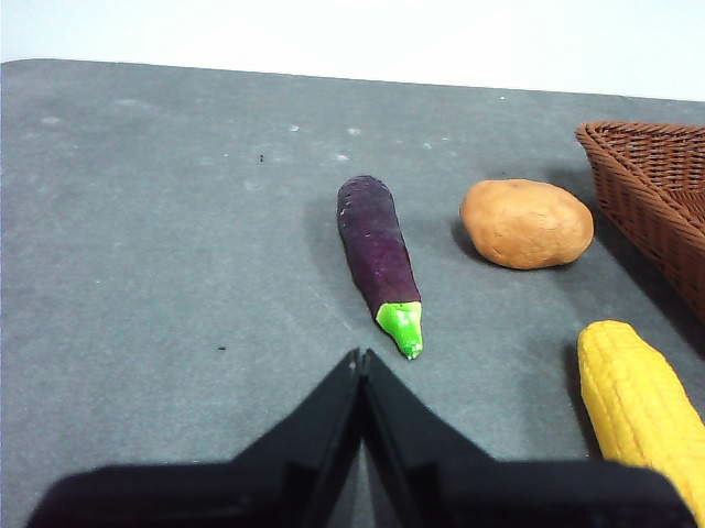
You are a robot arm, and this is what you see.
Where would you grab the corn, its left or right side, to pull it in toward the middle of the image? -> left
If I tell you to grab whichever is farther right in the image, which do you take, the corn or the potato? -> the corn
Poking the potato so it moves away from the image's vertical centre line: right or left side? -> left
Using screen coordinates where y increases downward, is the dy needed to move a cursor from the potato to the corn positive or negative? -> positive
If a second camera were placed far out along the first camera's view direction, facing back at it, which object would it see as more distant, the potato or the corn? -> the corn
